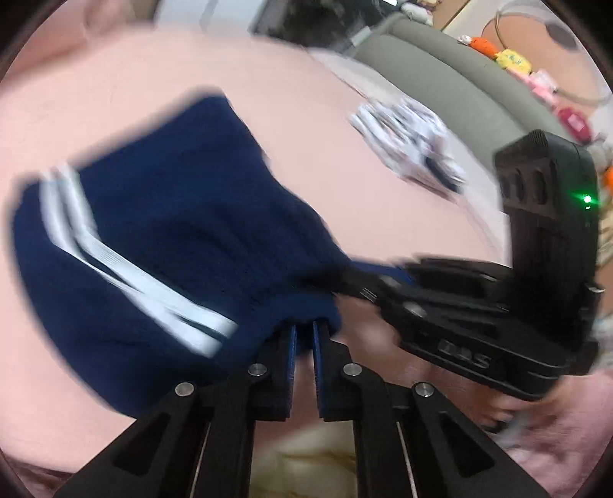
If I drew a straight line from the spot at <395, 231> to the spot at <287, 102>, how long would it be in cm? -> approx 28.3 cm
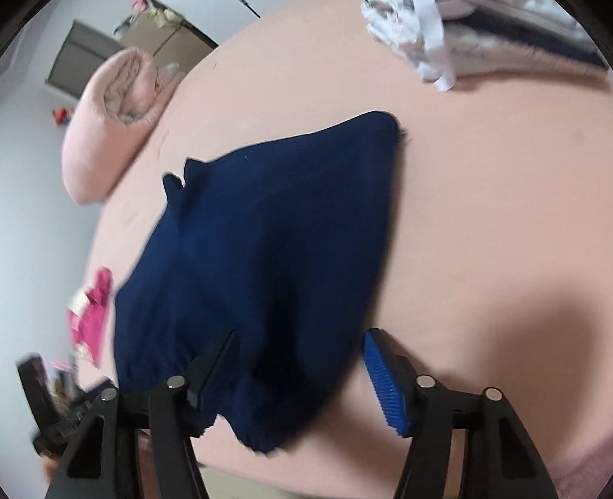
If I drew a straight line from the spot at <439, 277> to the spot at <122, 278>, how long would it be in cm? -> approx 55.7 cm
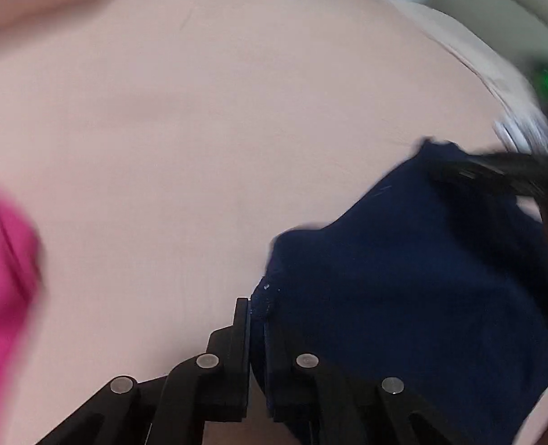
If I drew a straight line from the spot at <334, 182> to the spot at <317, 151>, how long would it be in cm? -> approx 1.2 cm
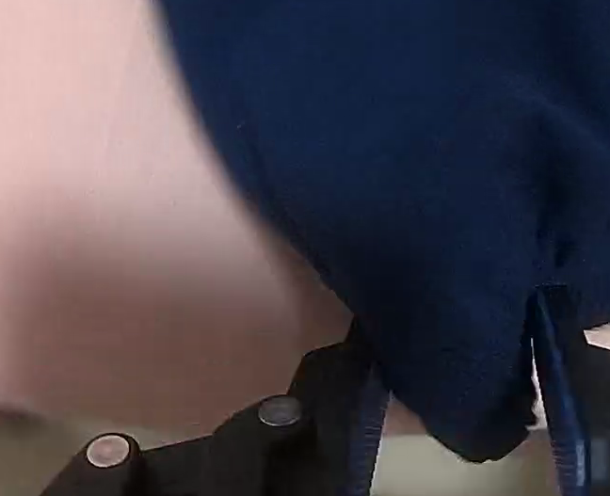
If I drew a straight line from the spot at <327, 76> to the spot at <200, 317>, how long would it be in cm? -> approx 5.8 cm
